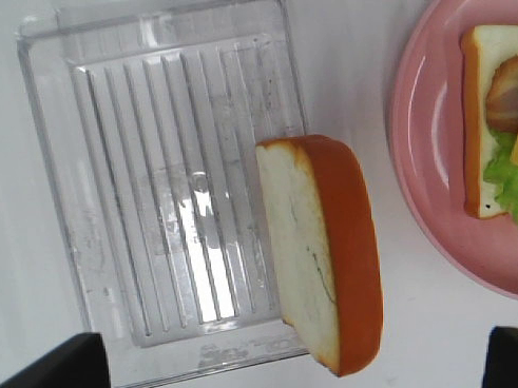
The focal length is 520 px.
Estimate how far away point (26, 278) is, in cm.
31.4
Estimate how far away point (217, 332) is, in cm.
32.4
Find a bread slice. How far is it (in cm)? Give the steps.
Pixel: (317, 206)
Edges: (306, 136), (344, 374)
Size in the image = √((344 − 306)² + (374 − 136)²) = 241 px
True size ≈ 9.4 cm
Distance = focal length × true size ÷ size in the image = 520 × 9.4 ÷ 241 = 20.3 cm
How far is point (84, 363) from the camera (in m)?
0.107
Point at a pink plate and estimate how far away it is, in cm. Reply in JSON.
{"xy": [491, 250], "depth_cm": 32.0}
